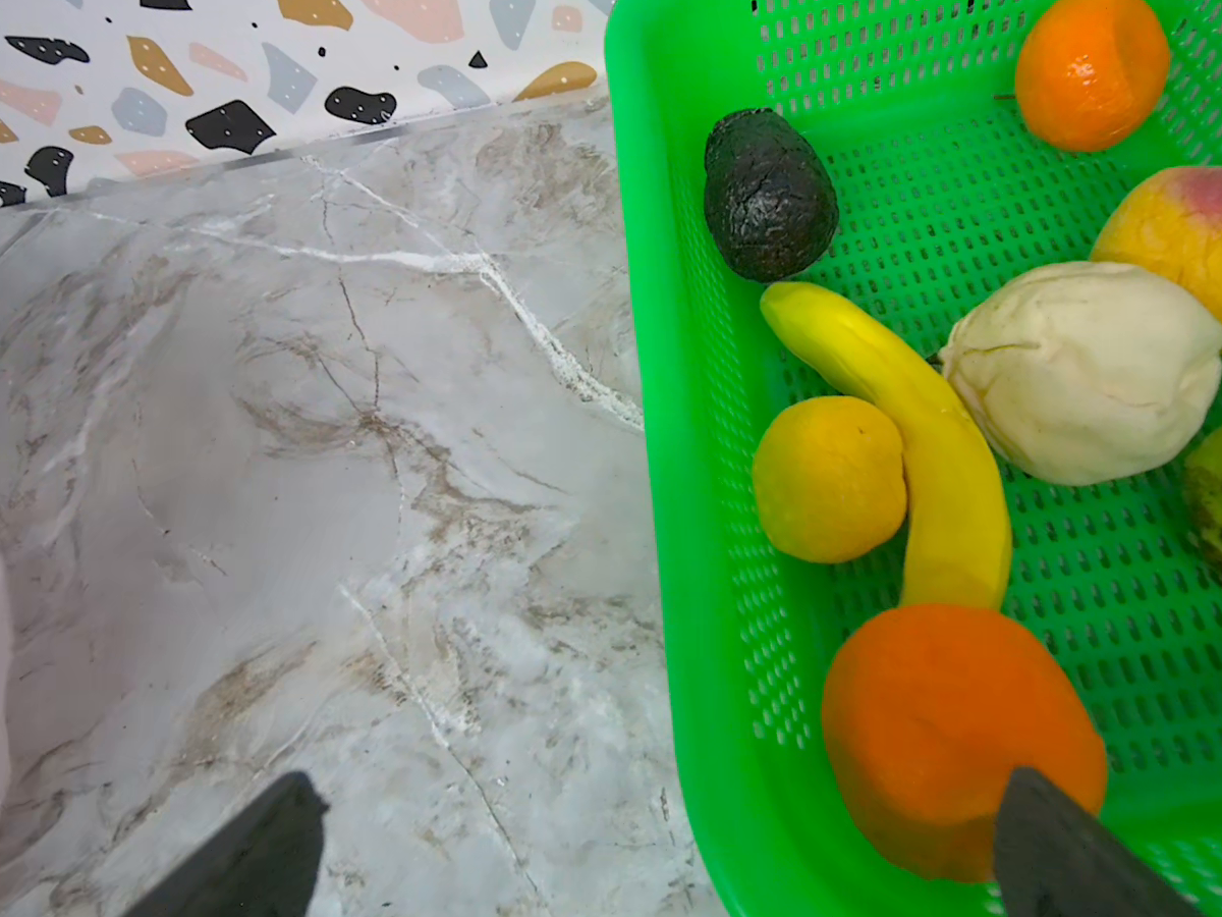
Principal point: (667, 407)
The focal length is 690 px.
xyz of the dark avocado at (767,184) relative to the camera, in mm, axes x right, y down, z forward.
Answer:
(44, -88, 279)
